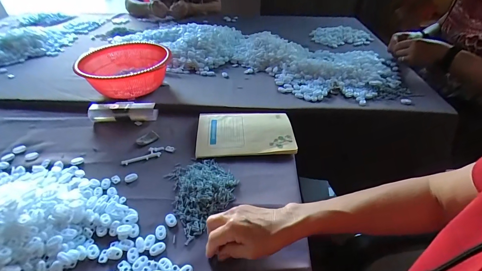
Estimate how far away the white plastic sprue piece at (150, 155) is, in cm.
52.0
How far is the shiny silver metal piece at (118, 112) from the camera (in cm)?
61.3
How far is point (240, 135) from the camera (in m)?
0.556
